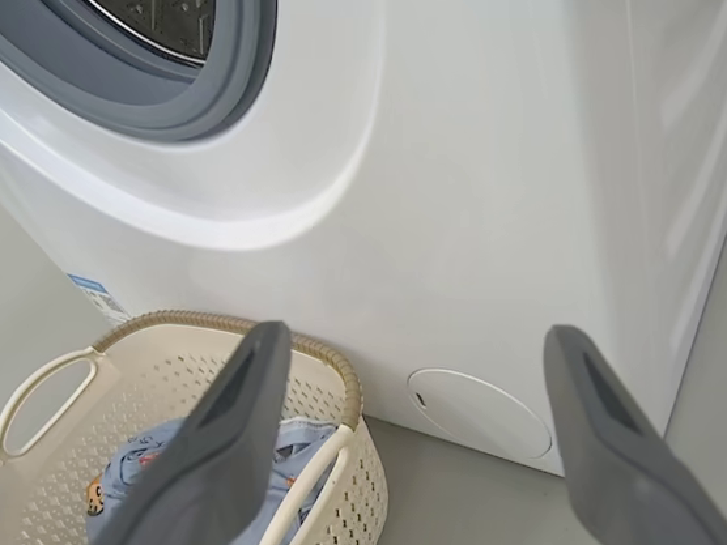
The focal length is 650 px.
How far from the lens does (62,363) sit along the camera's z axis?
0.541 meters

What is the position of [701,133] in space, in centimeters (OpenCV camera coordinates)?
(21.2, -8.7, 39.1)

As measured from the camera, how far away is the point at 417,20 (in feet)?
0.766

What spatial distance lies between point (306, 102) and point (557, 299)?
0.520 ft

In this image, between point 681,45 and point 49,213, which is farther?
point 49,213

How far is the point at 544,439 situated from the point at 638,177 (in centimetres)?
19.4

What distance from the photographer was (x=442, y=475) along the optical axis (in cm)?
50.4

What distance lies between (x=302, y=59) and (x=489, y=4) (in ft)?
0.386

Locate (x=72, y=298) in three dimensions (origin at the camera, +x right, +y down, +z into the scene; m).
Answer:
(-0.382, 0.034, 0.874)

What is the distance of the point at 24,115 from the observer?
491 mm

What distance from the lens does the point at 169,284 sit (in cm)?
55.0

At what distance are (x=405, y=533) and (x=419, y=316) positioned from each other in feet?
0.630

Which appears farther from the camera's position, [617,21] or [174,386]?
[174,386]

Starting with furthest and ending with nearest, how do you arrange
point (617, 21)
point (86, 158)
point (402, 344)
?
point (86, 158) > point (402, 344) > point (617, 21)

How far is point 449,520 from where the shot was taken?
1.568 ft

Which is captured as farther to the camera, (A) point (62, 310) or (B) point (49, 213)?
(A) point (62, 310)

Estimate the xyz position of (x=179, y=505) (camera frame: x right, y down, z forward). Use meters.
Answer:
(-0.018, 0.023, 0.067)

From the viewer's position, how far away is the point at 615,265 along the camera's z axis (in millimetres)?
278

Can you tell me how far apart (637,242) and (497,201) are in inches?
2.99

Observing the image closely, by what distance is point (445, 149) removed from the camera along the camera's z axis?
27.4 cm

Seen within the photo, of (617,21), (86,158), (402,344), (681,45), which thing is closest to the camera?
(617,21)

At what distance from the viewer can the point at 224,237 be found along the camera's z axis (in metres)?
0.451

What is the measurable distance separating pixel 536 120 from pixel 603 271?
0.261 ft
